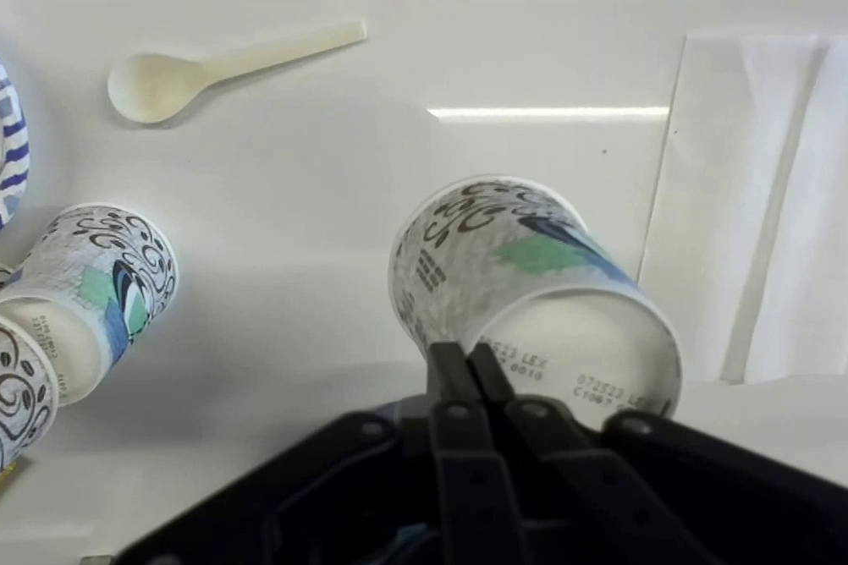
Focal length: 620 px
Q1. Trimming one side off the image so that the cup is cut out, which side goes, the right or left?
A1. Left

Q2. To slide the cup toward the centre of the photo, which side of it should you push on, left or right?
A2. Left

